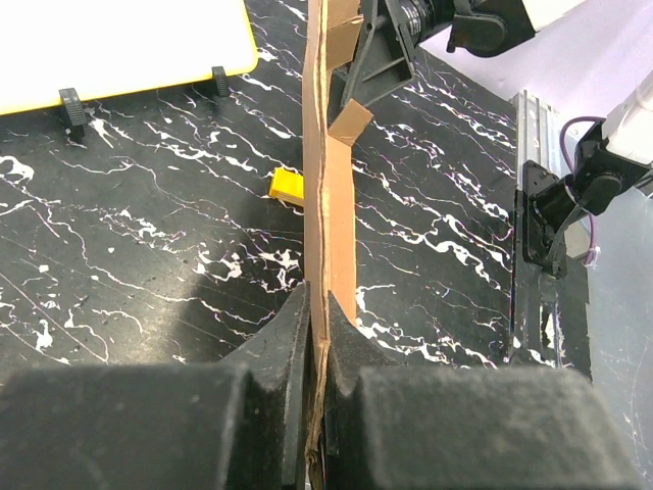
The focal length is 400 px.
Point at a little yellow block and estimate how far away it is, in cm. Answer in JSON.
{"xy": [287, 188], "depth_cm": 41.1}
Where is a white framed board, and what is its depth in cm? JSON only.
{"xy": [100, 50], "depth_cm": 35.7}
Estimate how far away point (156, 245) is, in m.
0.347
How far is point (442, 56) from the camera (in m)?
0.685
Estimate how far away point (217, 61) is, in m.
0.427
